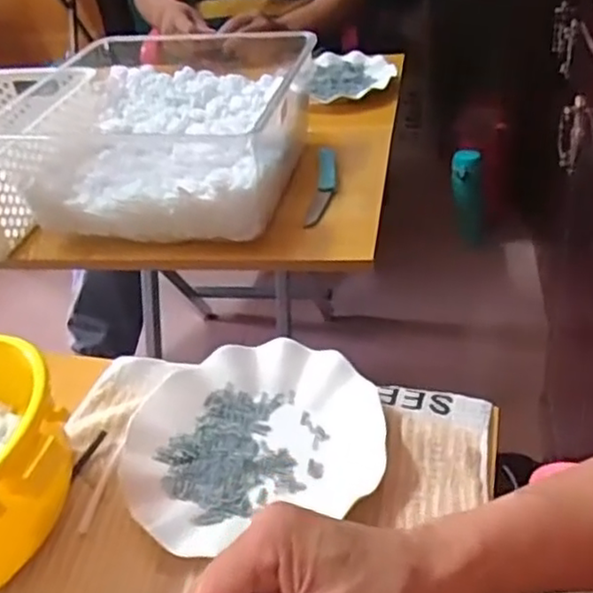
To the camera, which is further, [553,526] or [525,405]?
[525,405]

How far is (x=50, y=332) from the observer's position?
2.214m

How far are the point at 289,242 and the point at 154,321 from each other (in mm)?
463

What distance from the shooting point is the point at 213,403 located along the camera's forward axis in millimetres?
529

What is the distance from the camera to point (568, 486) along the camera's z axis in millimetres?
375

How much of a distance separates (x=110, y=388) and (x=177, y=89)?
43.7 cm

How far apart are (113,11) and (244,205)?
4.599 ft

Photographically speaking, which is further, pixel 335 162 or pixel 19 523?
pixel 335 162

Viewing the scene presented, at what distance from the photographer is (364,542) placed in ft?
1.073

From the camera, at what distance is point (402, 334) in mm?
1406

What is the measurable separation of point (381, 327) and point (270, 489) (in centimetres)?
94.9

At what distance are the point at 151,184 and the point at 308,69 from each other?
0.438 meters

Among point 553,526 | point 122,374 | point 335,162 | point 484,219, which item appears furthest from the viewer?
point 484,219

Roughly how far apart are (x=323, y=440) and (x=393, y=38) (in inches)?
48.30

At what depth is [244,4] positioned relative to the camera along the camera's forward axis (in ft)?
4.116

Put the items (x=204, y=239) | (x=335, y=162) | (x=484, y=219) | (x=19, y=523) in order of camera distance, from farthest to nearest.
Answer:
(x=484, y=219), (x=335, y=162), (x=204, y=239), (x=19, y=523)

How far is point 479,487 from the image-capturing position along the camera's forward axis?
1.470 feet

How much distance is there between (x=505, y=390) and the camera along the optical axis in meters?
1.436

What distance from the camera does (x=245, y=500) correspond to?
1.524ft

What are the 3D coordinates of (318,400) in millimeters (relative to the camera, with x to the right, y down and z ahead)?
(17, 79, 520)

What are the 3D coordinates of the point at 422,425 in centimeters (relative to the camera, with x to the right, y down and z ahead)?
(9.2, 9.3, 48.8)

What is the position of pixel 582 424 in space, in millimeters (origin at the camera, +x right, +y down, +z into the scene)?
(611, 272, 1412)

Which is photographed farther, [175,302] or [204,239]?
[175,302]
